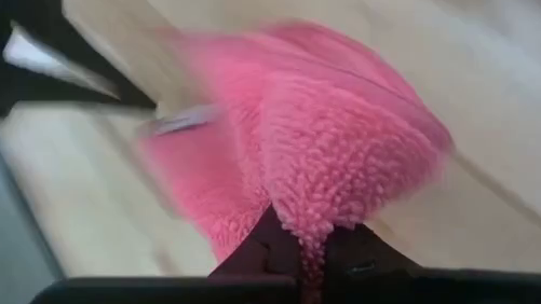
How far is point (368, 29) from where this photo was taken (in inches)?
6.27

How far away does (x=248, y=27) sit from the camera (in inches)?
7.61

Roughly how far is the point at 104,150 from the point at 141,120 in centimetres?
5.0

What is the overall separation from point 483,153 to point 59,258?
0.33 m

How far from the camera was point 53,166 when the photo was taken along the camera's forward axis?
30.6 cm

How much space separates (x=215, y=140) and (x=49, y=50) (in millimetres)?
86

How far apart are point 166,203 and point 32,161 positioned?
18.6 centimetres

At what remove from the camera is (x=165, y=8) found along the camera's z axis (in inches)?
8.95

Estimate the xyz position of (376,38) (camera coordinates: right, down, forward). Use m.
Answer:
(0.048, -0.051, 0.158)

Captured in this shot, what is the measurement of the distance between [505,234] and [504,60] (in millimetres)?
66

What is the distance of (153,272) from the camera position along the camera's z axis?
0.784 feet

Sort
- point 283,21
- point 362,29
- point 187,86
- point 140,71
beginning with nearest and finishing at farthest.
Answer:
point 362,29
point 283,21
point 187,86
point 140,71

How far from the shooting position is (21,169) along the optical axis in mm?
338

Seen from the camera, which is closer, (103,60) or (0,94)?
(0,94)

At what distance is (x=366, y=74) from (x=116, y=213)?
20.6 cm

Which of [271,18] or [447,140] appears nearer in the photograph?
[447,140]

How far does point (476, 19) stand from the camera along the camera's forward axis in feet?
0.45

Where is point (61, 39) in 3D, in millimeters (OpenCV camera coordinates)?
(-93, -50, 150)

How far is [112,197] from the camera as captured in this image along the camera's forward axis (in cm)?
26.1

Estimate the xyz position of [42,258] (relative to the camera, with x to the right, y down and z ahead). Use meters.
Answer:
(-0.211, 0.099, 0.318)

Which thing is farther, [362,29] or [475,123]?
[362,29]

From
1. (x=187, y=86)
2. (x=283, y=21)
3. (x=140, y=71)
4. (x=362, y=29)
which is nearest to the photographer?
(x=362, y=29)

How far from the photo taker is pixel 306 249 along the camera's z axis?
78mm
